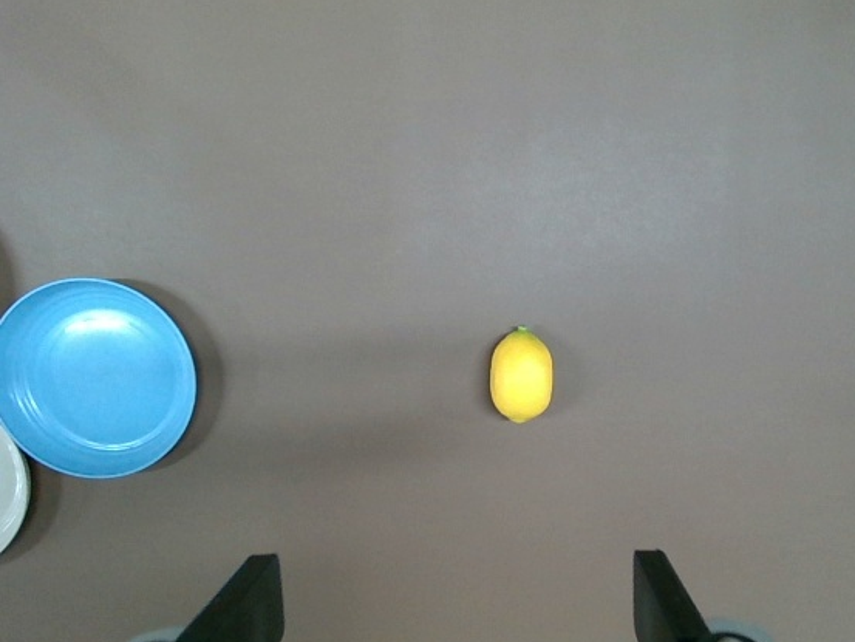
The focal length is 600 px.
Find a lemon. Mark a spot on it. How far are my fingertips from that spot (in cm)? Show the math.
Where the fingertips would meet: pixel (459, 560), depth ≈ 16.4 cm
Lemon: pixel (520, 359), depth ≈ 55.1 cm
Ahead = object depth − fingertip depth = 55.1 − 16.4 = 38.7 cm
Right of the fingertips ≈ 3.1 cm
Down from the fingertips ≈ -4.4 cm
Total distance = √(ahead² + right² + down²) = √(38.7² + 3.1² + (-4.4)²) = 39.1 cm
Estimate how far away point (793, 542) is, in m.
0.644
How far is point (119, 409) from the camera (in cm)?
59.9
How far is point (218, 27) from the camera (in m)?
0.557
